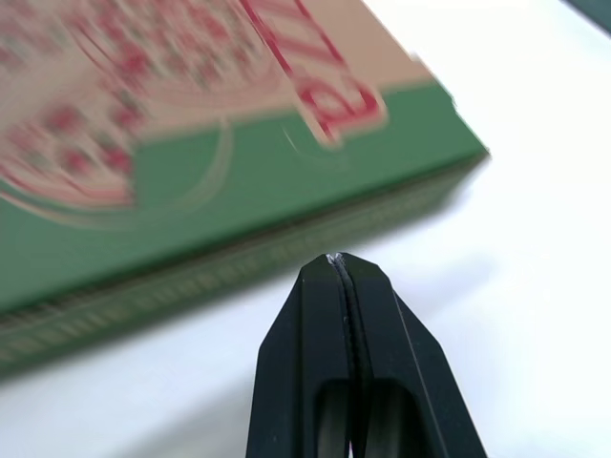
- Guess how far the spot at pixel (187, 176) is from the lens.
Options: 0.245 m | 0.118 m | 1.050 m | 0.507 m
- 0.118 m
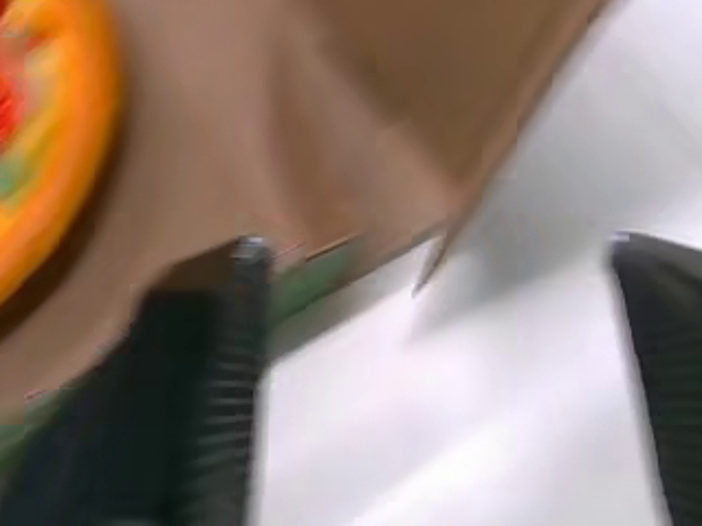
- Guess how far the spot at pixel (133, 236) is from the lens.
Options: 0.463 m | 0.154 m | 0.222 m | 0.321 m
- 0.222 m
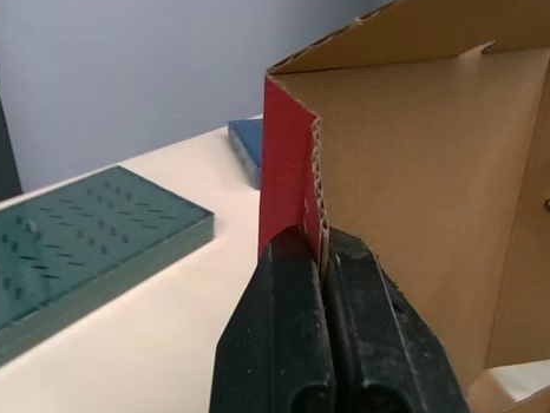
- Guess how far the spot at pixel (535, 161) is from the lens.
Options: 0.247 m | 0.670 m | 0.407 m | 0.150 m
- 0.247 m
